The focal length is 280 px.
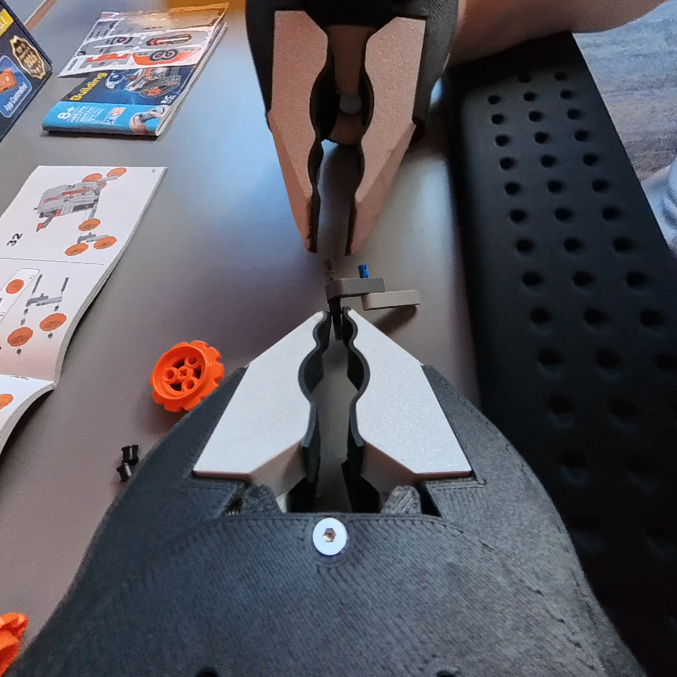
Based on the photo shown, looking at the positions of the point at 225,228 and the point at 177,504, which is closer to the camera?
the point at 177,504

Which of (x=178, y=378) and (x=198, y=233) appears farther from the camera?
(x=198, y=233)

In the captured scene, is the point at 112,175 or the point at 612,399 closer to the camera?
the point at 612,399

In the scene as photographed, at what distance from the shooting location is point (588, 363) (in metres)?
0.13

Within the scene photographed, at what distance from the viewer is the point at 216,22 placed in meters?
0.32

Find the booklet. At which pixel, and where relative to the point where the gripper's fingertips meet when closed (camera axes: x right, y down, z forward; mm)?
(69,256), offset (-196, -45, 54)

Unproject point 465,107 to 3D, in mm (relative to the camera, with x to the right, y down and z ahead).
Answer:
(91, -166, 204)

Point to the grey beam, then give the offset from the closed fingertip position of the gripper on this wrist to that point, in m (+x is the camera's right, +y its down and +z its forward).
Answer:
(369, 287), offset (0.017, -0.012, -0.006)

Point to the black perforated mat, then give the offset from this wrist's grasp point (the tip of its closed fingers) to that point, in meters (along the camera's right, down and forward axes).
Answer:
(571, 256), offset (0.123, -0.029, -0.003)

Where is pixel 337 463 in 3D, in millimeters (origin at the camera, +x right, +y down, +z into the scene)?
(0, 62, 141)

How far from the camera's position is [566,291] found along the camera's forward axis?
14.2 centimetres

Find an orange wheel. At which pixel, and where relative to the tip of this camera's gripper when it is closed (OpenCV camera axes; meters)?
[186, 375], offset (-0.082, 0.035, 0.002)

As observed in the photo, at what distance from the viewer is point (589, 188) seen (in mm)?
164

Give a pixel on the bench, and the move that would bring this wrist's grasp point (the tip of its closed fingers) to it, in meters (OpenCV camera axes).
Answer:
(227,205), offset (-0.084, -0.087, 0.064)

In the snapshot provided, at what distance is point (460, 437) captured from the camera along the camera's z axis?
0.07 meters

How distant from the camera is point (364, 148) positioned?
0.13 m

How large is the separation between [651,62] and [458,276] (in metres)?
2.11

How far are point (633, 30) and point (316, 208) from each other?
2.37 meters

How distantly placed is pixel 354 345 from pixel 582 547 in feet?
0.37

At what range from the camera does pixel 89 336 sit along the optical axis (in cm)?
18.4

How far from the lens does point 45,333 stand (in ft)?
0.58

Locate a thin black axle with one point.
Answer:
(335, 322)

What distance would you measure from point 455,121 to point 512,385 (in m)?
0.20
